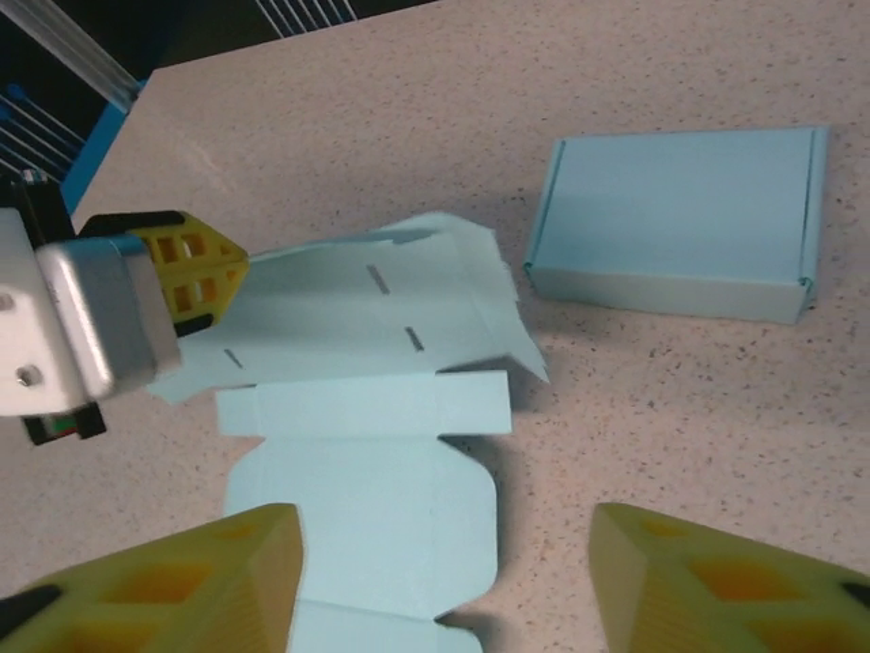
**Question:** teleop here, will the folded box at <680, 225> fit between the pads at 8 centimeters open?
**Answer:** No

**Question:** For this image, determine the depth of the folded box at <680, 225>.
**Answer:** 301 millimeters

